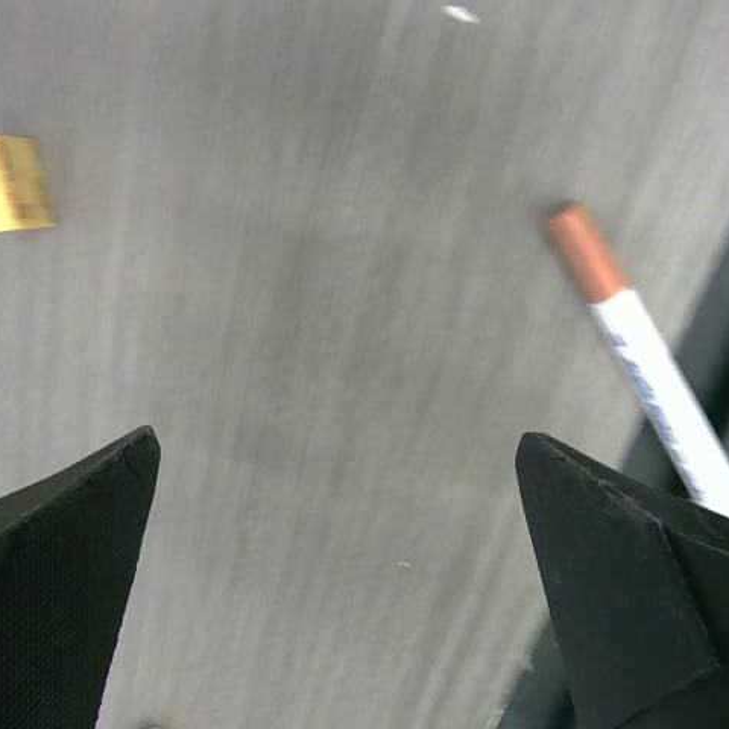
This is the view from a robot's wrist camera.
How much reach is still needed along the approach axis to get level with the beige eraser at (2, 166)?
10.4 centimetres
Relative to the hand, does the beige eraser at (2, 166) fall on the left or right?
Left
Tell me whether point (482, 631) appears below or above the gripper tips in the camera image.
Below
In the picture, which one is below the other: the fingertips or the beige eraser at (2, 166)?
The fingertips
